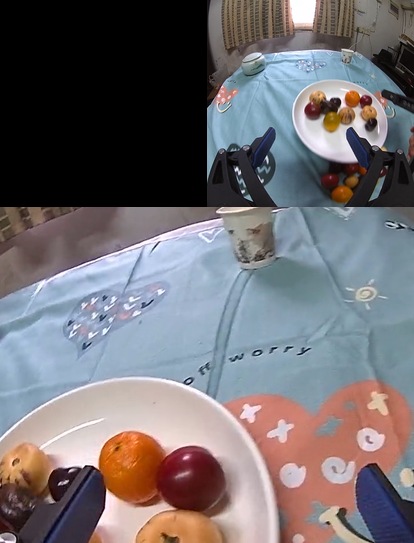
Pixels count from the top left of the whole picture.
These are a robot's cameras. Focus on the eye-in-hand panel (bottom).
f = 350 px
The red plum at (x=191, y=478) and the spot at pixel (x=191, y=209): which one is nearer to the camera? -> the red plum at (x=191, y=478)
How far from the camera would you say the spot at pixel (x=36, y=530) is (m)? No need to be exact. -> 0.08 meters from the camera.
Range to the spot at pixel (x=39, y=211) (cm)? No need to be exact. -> Maybe 83 centimeters.
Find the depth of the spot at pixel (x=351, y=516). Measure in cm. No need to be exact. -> Maybe 17 centimeters.
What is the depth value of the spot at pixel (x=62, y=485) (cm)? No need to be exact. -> 21 centimeters.
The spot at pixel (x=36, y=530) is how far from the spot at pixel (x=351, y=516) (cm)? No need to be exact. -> 17 centimeters
